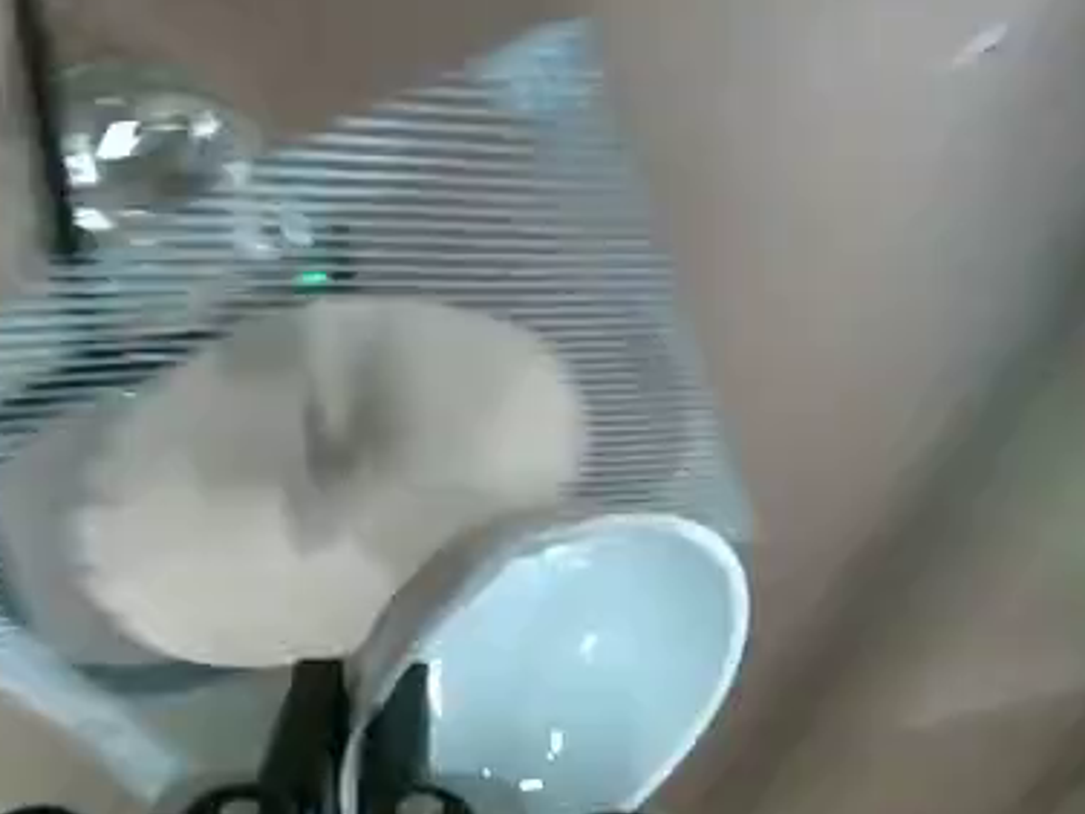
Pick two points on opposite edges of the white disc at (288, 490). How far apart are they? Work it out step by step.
Real size ≈ 8.5 cm
Endpoints: (99, 625), (518, 327)
Apparent size = √((518 − 99)² + (625 − 327)²) = 514 px
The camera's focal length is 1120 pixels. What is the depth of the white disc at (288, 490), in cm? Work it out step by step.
Distance = focal length × real size / apparent size = 1120 × 8.5 / 514 = 18.5 cm
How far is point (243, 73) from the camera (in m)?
0.269
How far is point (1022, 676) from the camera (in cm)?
67.4
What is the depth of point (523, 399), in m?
0.177
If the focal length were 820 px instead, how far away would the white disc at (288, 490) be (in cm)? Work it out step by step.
Distance = focal length × real size / apparent size = 820 × 8.5 / 514 = 13.6 cm
